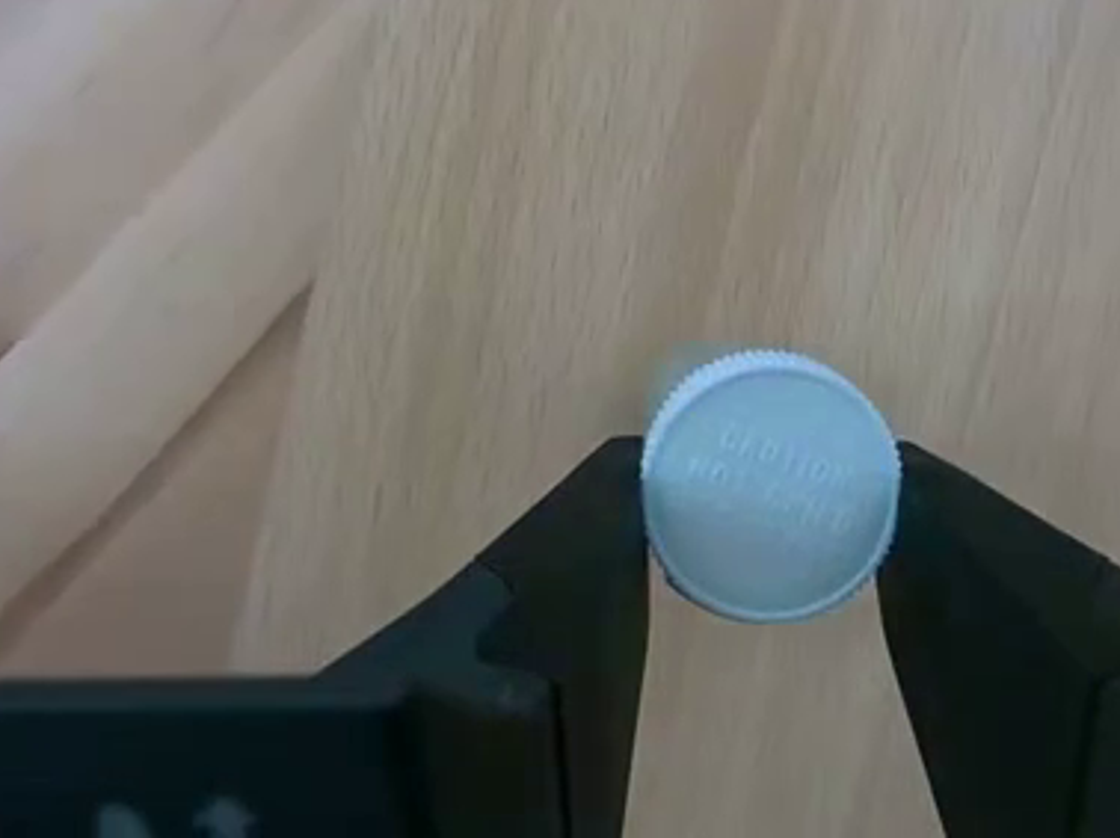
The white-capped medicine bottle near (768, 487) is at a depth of 9 centimeters.
